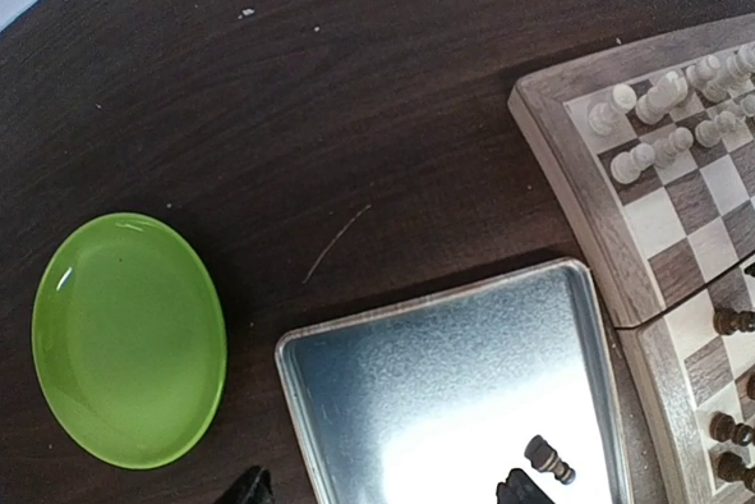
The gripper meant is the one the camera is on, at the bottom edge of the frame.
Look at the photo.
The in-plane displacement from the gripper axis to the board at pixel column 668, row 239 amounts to 5.9 inches right and 0.8 inches up.
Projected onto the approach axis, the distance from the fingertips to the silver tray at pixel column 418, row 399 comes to 4.2 inches.
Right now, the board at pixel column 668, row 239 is 7.6 inches from the gripper tips.
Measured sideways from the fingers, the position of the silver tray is 0.7 inches right.
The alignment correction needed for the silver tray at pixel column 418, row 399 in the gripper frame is 0.7 inches right and 2.6 inches down.
